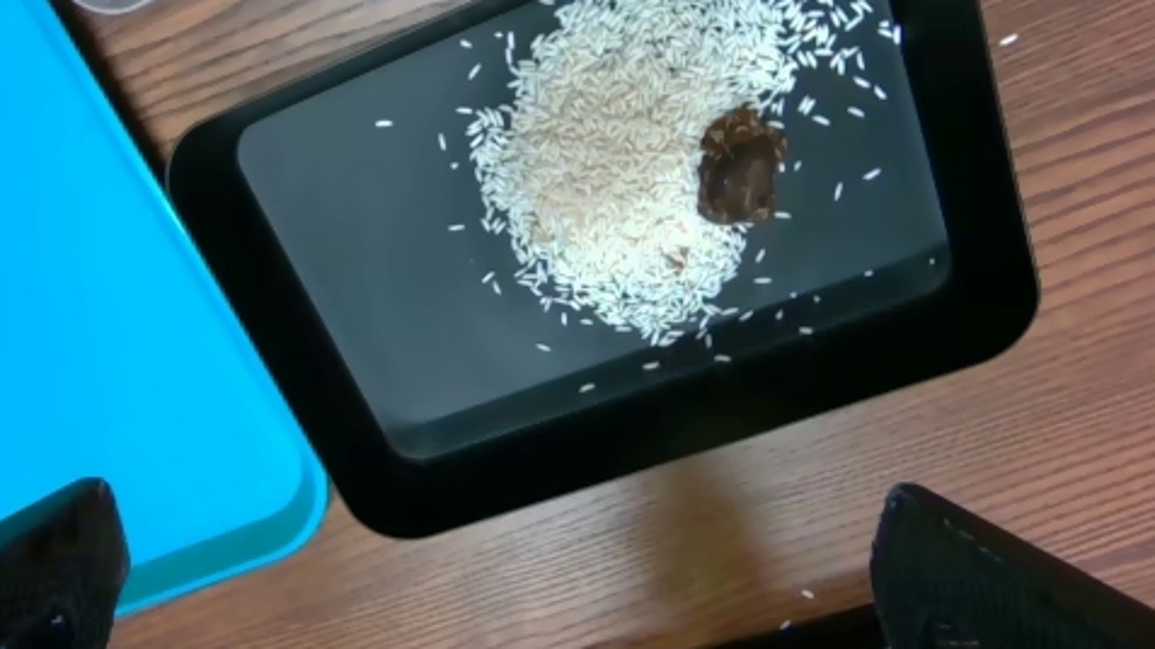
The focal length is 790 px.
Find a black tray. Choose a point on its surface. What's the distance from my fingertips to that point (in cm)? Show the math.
Where the fingertips would meet: pixel (493, 525), depth ≈ 9.5 cm
Black tray: pixel (456, 422), depth ≈ 34.9 cm
Ahead = object depth - fingertip depth = 34.9 - 9.5 = 25.4 cm
Right of the fingertips ≈ -1.7 cm
Down from the fingertips ≈ 4.8 cm
Total distance = sqrt(ahead^2 + right^2 + down^2) = sqrt(25.4^2 + (-1.7)^2 + 4.8^2) = 25.9 cm
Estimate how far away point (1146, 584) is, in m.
0.364
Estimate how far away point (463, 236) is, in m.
0.317
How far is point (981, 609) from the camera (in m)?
0.074
